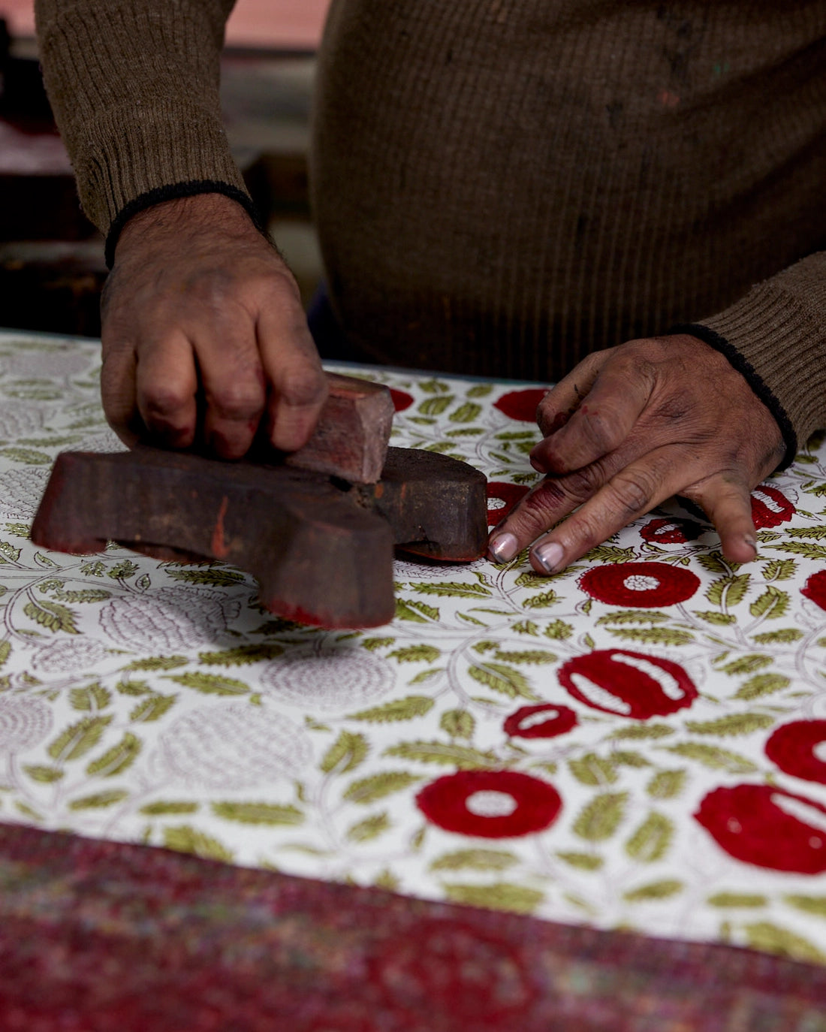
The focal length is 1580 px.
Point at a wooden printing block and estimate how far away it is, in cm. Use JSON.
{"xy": [273, 518], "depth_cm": 81.6}
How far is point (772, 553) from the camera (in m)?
0.967
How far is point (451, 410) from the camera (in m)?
1.187
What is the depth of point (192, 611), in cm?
89.1
